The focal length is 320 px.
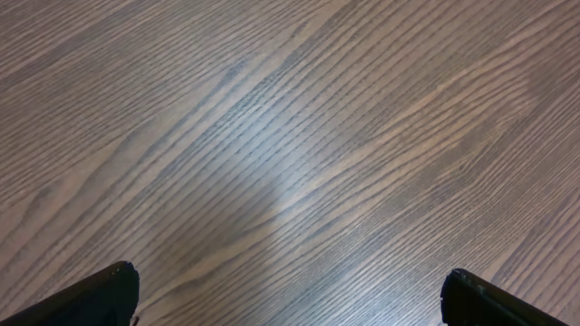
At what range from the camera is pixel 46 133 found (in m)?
0.259

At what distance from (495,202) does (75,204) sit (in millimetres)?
369

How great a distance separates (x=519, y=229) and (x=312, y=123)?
0.731 feet

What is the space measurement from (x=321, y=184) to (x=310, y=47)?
0.409 feet

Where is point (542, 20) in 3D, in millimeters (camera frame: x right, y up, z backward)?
(258, 146, -325)

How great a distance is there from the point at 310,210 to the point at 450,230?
0.436 ft

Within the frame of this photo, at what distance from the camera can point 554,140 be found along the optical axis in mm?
316

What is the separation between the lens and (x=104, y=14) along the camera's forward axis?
0.893ft

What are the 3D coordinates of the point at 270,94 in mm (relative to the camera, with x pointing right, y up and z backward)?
(-17, 60, -284)

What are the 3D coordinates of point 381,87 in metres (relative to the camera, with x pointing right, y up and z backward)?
(0.084, 0.070, -0.298)

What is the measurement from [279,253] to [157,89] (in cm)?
17.2

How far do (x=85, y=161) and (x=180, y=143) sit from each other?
76mm

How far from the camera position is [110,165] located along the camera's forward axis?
262 millimetres

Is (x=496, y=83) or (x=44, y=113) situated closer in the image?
(x=44, y=113)

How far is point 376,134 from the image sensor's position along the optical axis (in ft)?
0.962

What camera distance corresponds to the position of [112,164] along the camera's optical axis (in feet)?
0.862

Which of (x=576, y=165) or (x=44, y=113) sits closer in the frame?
(x=44, y=113)

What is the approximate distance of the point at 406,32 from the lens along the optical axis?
305 mm

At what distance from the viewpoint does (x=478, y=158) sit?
30.4 centimetres

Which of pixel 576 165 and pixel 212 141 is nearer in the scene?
pixel 212 141

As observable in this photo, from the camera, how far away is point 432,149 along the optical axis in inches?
11.76
